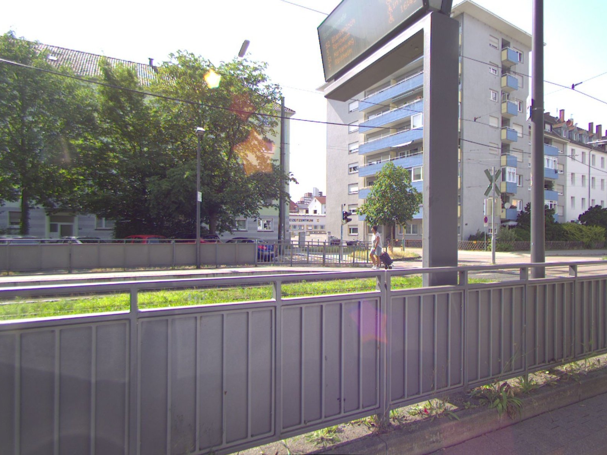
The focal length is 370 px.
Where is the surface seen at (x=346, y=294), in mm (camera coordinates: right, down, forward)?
(998, 1492, 8582)

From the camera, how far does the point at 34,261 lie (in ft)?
36.7

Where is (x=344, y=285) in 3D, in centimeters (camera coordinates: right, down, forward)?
(113, 153, 1016)

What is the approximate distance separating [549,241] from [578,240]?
6516 mm

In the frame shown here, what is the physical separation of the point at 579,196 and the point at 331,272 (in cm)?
5612

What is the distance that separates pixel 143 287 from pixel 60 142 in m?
14.0

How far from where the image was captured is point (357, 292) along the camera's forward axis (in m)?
8.89

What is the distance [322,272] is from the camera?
12.3 meters

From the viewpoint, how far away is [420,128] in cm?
276

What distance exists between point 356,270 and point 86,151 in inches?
654

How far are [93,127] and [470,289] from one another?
2127cm

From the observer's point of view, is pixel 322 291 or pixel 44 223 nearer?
pixel 322 291

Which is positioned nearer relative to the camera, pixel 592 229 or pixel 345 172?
pixel 592 229

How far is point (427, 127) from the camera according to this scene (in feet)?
9.04

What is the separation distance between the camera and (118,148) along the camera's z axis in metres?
22.4

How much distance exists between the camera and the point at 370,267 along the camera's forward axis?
43.8 ft

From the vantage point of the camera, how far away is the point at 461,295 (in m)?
8.08

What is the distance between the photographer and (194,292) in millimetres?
8733

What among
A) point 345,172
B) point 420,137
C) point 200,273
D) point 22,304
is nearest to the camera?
point 420,137

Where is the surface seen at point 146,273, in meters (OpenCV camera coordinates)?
(-4.11, 1.18, 10.11)

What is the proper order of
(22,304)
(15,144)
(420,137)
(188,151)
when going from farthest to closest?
(188,151) → (15,144) → (22,304) → (420,137)

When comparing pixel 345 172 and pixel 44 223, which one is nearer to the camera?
pixel 44 223

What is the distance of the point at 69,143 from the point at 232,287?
2024cm
